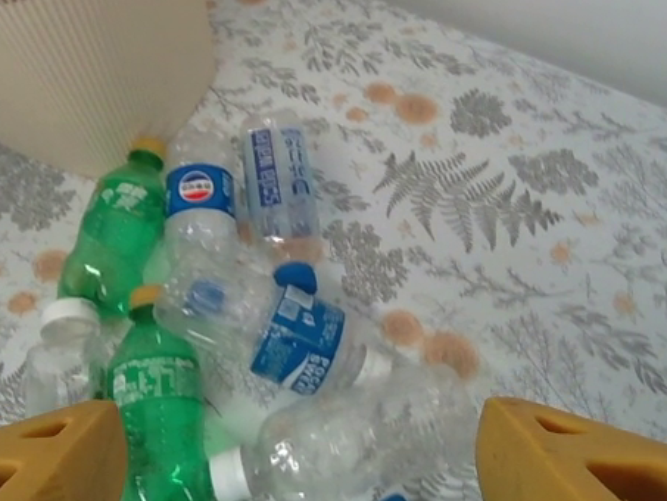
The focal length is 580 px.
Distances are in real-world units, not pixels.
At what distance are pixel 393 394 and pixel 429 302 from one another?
0.078m

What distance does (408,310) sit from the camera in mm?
453

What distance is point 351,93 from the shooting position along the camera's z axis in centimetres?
57.8

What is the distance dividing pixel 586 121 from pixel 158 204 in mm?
398

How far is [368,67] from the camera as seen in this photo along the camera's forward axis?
0.597 m

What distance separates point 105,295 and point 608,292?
1.246ft

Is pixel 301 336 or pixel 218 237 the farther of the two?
pixel 218 237

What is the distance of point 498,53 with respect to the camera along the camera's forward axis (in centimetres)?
60.3

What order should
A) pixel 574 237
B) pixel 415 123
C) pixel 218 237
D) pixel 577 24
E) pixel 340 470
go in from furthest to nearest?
pixel 577 24, pixel 415 123, pixel 574 237, pixel 218 237, pixel 340 470

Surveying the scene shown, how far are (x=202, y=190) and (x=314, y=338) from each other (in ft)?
0.502

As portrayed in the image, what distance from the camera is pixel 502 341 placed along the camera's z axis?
0.439 meters

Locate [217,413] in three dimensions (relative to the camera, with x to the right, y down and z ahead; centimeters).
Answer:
(-8.3, 11.5, 41.4)

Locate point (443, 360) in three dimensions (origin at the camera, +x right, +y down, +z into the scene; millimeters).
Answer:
(79, 79, 432)

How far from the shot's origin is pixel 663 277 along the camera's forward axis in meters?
0.463

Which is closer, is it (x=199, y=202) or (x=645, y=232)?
(x=199, y=202)

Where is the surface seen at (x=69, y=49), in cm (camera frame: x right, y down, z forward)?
(-19.1, -14.6, 40.1)

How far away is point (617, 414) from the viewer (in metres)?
0.410

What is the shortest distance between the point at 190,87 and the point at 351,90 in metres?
0.159

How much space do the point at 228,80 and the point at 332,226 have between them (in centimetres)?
21.5

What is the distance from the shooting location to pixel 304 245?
48.1 centimetres

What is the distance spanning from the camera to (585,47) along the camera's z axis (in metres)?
0.611

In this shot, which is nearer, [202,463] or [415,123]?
[202,463]

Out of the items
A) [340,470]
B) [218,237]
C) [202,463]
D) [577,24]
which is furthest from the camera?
[577,24]
